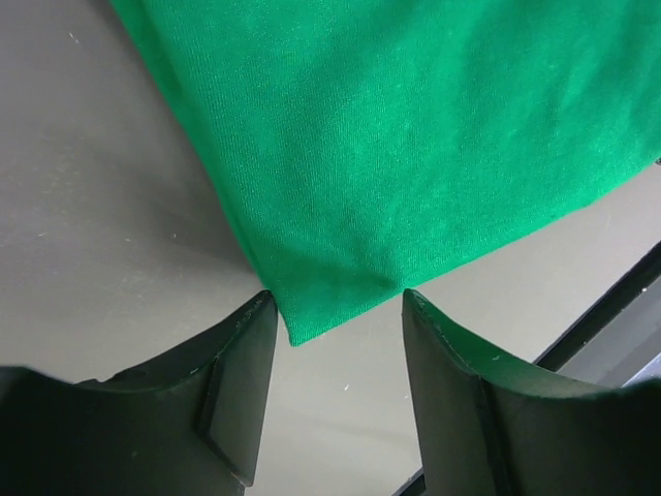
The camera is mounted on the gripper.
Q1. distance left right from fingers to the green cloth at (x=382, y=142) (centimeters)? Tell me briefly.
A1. That's 1.3 centimeters right.

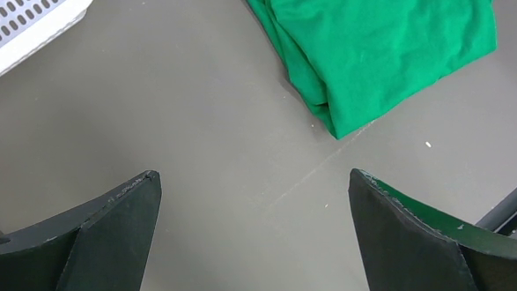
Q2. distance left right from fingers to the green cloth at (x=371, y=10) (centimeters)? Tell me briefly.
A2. That's 12.4 centimeters right.

